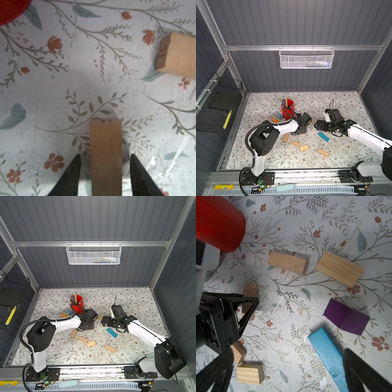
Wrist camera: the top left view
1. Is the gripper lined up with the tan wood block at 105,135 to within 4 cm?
yes
